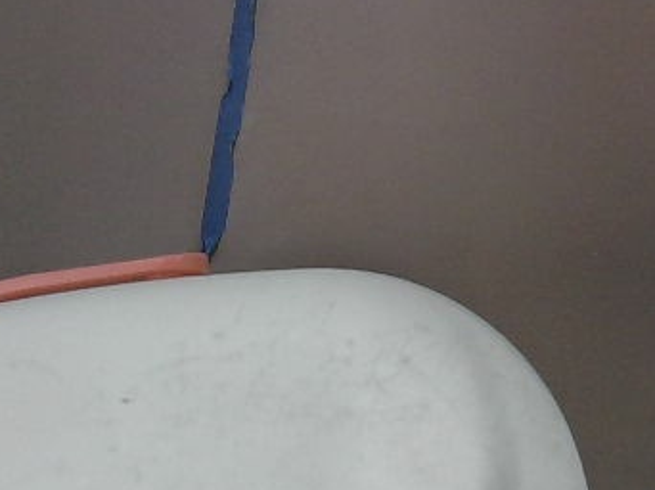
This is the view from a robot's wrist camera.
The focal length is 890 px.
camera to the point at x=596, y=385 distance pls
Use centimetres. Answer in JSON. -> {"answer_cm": 33.8}
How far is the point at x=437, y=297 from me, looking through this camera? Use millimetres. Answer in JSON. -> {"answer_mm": 190}
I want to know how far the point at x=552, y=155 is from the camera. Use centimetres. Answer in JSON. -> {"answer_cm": 34.8}
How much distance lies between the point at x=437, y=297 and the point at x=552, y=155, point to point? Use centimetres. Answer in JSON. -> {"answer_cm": 17.7}
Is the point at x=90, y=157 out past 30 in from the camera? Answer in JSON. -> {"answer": false}
